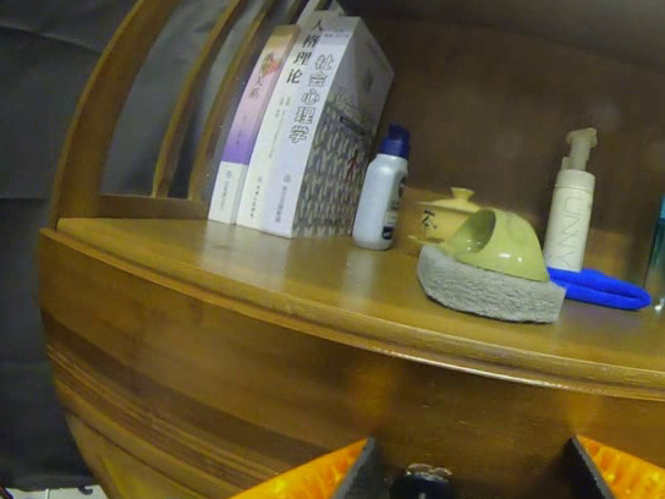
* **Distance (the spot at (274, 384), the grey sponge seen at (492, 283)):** 4.5 in
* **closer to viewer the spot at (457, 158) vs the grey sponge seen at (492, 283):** The grey sponge seen at (492, 283)
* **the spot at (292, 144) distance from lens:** 14.0 in
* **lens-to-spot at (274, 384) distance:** 6.1 in
